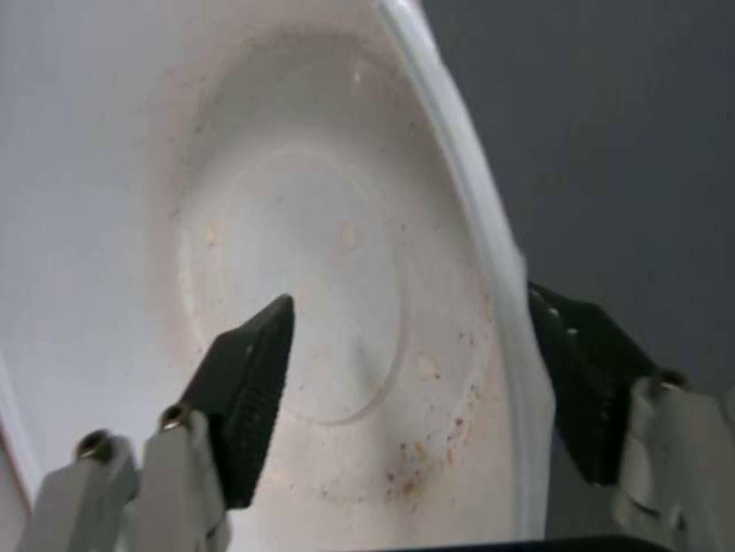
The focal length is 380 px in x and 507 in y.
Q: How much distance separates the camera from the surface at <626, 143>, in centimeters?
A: 15.9
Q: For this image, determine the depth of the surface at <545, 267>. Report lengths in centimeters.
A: 18.3
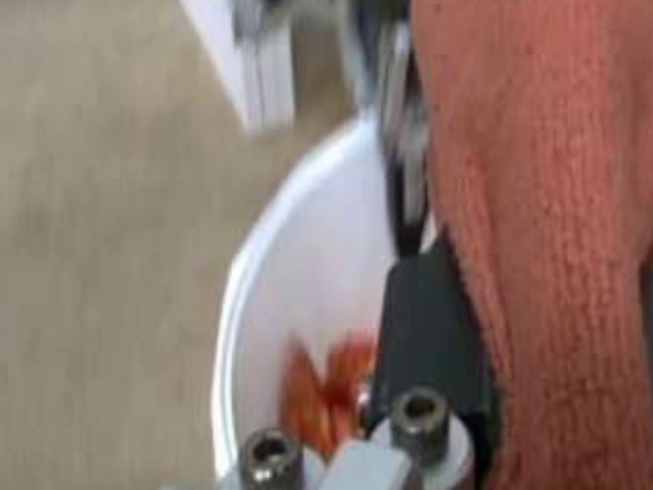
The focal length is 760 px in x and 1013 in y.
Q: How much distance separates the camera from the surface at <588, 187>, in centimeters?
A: 9.7
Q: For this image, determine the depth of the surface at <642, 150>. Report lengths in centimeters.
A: 11.0
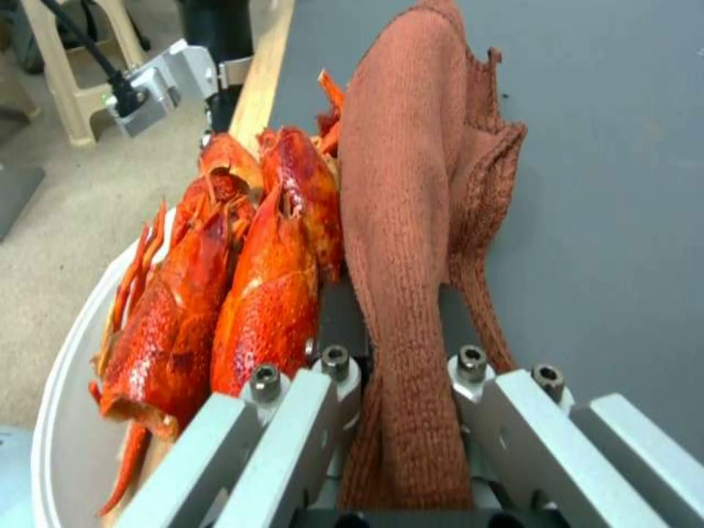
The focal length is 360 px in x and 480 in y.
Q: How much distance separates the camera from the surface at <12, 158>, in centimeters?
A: 134.5
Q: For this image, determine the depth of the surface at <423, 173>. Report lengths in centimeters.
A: 11.2
